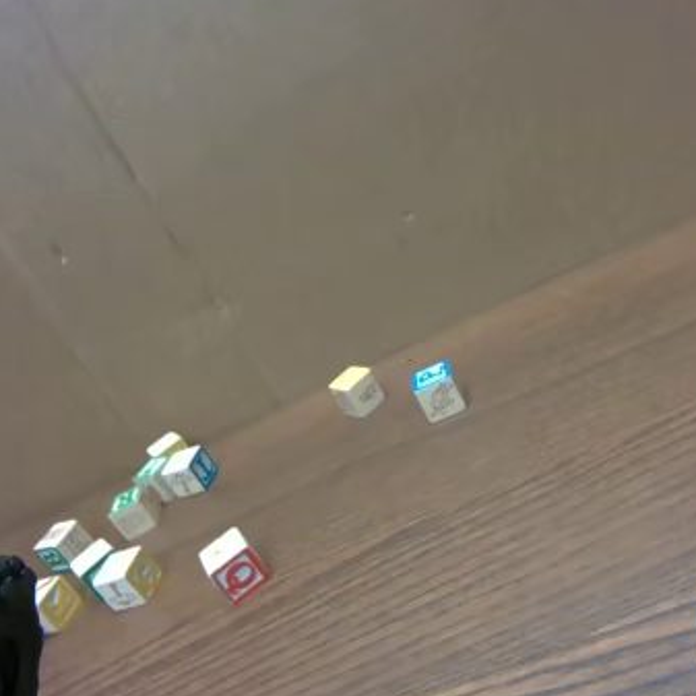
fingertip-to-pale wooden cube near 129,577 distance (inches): 17.0
